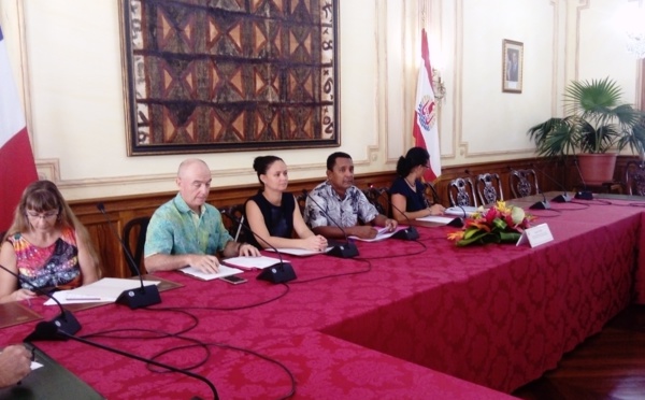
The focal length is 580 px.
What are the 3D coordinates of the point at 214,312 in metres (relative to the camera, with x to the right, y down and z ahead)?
(-0.27, 0.29, 1.47)

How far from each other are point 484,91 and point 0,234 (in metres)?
3.94

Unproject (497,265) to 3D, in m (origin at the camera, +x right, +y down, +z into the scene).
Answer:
(0.60, 0.22, 1.97)

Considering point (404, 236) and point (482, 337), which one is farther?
point (404, 236)

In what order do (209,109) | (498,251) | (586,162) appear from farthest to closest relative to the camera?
(586,162)
(209,109)
(498,251)

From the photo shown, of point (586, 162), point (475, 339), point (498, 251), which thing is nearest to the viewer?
point (475, 339)

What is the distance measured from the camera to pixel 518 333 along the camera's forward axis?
6.77 ft

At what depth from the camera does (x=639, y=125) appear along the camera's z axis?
5.13 m

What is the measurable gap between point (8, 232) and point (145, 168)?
38.8 inches

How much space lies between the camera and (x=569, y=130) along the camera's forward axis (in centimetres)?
532

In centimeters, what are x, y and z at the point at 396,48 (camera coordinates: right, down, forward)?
(52, -107, 407)

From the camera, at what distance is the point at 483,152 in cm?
500

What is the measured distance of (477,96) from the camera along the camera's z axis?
4887 millimetres

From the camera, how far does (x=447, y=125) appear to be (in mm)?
4605

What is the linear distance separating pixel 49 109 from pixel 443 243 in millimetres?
1812

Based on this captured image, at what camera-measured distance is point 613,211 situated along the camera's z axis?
3.25 m

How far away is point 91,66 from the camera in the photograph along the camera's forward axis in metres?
2.67

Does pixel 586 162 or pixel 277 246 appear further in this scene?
pixel 586 162

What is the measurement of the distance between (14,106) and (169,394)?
5.99ft

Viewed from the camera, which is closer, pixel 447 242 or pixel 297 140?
pixel 447 242

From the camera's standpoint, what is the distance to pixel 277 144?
11.1ft

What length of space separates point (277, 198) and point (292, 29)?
1317 mm

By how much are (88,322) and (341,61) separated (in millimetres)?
2703
